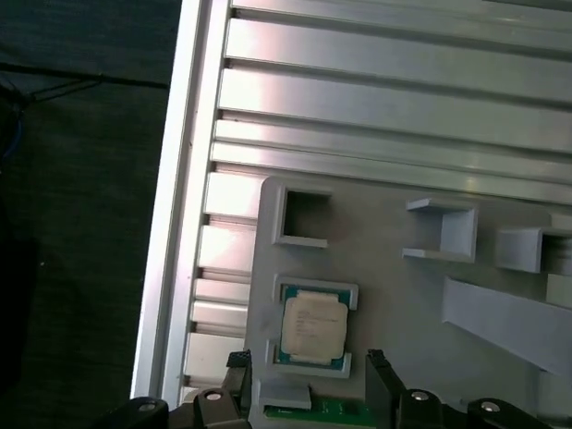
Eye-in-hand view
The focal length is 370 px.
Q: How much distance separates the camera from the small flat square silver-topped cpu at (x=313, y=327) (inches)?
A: about 9.8 inches
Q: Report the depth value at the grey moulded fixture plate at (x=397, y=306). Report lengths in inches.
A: about 10.5 inches
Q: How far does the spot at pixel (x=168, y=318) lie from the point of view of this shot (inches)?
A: about 10.7 inches
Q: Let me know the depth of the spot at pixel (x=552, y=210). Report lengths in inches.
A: about 10.9 inches
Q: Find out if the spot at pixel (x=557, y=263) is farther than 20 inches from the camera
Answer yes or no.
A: no
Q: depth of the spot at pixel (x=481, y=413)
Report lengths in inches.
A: about 4.1 inches
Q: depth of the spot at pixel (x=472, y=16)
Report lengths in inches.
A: about 11.2 inches
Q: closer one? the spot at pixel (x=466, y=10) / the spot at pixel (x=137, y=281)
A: the spot at pixel (x=466, y=10)
